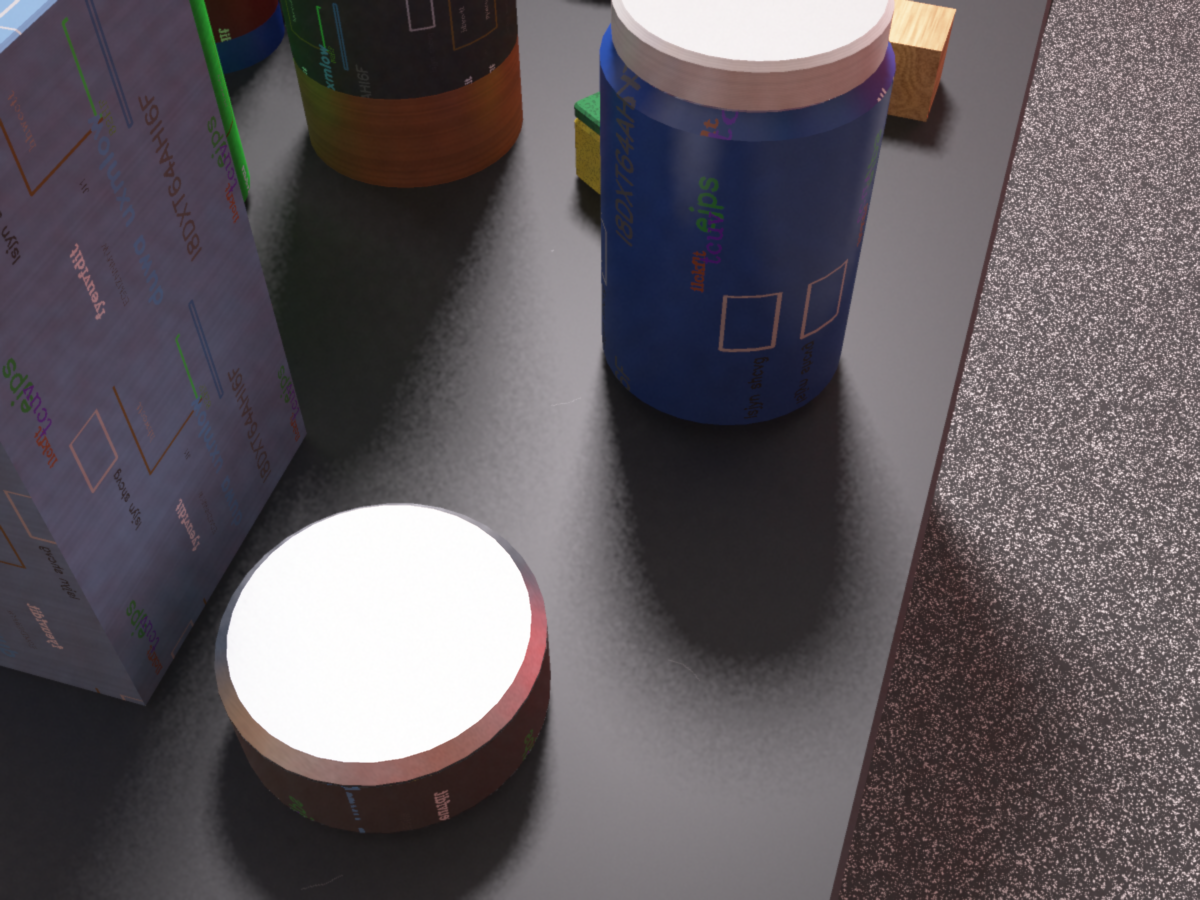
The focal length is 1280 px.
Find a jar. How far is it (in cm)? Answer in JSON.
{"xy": [736, 195], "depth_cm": 34.1}
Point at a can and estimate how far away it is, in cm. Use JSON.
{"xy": [386, 667], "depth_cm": 31.8}
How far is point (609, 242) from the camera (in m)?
0.387
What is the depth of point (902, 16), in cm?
51.8
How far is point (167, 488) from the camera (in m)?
0.337
